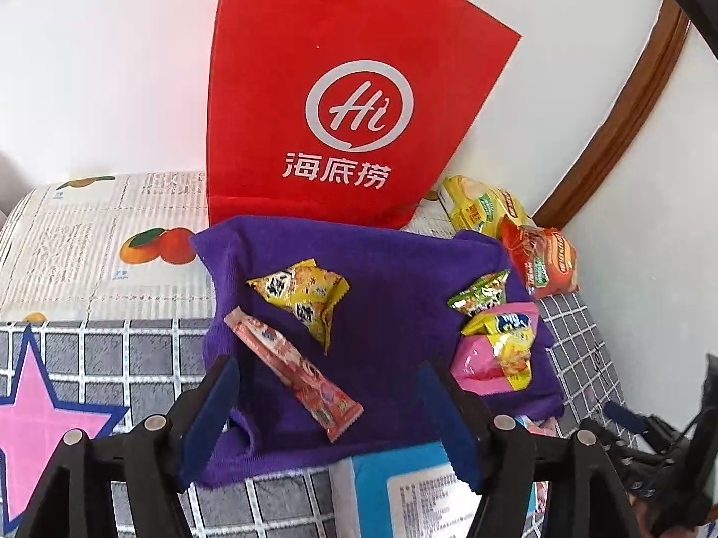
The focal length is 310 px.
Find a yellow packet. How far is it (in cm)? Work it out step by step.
Position in the image: (305, 291)
Edges: (291, 312), (328, 271)
Apparent size = √((328 − 291)² + (312 − 271)²) = 55 px
Real size ≈ 4.3 cm
Depth = focal length × real size ÷ apparent size = 310 × 4.3 ÷ 55 = 24.2 cm
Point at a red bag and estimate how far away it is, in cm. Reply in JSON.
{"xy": [352, 73], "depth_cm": 18.0}
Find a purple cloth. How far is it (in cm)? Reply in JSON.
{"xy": [394, 322], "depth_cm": 28.9}
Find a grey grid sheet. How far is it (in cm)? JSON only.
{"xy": [269, 528], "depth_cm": 16.2}
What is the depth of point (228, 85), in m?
0.172
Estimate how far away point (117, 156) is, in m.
0.288
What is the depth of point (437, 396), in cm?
9.1
